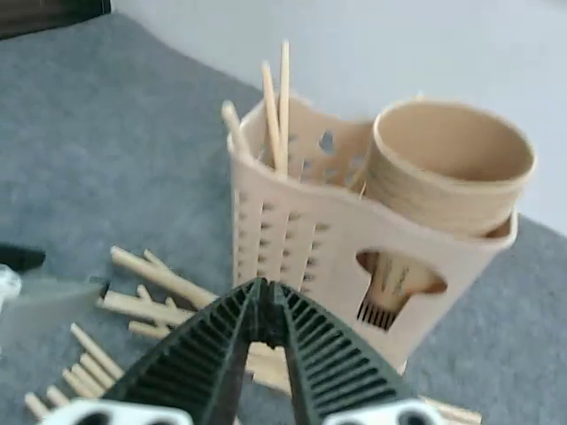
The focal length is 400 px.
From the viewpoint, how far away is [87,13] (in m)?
0.624

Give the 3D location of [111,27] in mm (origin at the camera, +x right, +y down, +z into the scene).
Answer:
(-288, -292, 632)

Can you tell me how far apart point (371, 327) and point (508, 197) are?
0.123 m

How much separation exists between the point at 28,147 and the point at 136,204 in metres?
0.143

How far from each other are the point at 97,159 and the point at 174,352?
0.375 metres

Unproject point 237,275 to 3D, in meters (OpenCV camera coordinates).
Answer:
(-0.039, 0.044, 0.279)

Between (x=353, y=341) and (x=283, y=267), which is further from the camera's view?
(x=283, y=267)

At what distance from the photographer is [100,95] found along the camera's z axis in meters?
0.497

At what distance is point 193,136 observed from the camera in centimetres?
46.4

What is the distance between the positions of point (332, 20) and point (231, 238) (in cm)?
27.3

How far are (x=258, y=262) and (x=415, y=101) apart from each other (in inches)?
5.24

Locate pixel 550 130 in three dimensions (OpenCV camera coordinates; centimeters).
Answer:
(24.5, -7.9, 38.2)

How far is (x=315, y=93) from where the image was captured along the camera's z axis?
0.515 metres

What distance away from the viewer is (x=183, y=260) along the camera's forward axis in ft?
1.108

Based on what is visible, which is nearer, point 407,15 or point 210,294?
point 210,294

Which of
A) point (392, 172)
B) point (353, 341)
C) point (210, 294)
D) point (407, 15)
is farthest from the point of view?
point (407, 15)

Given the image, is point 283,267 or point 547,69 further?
point 547,69

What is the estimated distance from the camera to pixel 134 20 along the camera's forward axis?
65.4 centimetres

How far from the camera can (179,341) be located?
9.5 centimetres

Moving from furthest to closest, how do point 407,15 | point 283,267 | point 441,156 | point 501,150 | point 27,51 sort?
point 27,51 → point 407,15 → point 283,267 → point 441,156 → point 501,150

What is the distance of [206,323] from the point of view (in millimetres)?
101

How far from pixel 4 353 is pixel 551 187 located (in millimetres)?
494

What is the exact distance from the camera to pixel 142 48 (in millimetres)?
597
